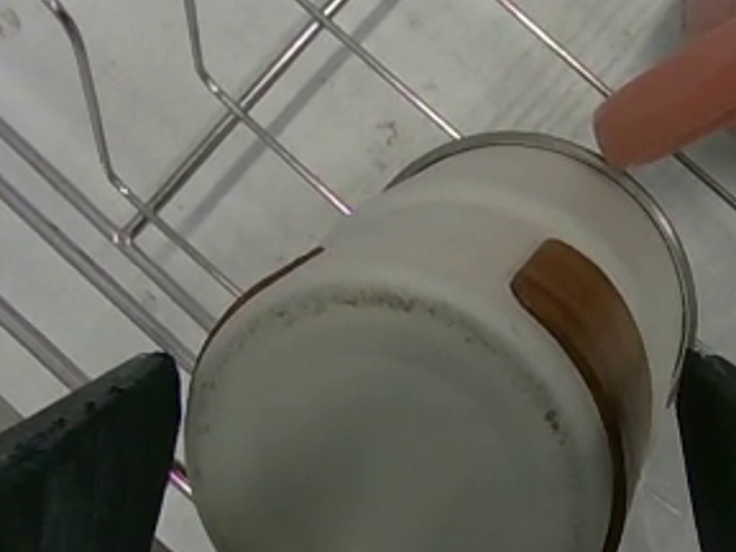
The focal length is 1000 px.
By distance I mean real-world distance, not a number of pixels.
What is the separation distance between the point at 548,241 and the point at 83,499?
7.6cm

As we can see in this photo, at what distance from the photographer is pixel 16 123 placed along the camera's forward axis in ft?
0.87

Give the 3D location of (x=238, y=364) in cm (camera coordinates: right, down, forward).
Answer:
(-1.8, 1.2, 14.4)

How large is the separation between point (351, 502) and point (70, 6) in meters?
0.18

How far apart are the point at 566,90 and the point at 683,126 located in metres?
0.08

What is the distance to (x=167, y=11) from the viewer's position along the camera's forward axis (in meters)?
0.26

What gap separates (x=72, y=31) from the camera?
26.3cm

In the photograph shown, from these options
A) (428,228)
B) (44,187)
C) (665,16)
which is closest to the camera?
(428,228)

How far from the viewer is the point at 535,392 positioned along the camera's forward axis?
0.13 meters

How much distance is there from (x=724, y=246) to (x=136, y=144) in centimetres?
15.1

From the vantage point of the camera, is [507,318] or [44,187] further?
[44,187]

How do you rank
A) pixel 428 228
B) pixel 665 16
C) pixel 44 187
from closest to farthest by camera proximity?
1. pixel 428 228
2. pixel 665 16
3. pixel 44 187

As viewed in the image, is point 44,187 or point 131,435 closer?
point 131,435

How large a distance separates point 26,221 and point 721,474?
19.7 centimetres

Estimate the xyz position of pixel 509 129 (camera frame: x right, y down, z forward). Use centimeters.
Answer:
(3.6, -3.7, 24.9)

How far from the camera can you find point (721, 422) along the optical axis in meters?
0.13

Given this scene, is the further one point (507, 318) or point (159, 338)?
point (159, 338)

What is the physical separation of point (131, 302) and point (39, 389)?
33mm

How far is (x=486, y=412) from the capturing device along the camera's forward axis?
0.435ft

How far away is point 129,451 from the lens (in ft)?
0.42

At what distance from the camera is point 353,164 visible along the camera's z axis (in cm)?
25.4

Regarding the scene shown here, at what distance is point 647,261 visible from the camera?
0.570 ft

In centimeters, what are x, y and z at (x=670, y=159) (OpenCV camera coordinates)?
(7.6, -2.9, 24.3)
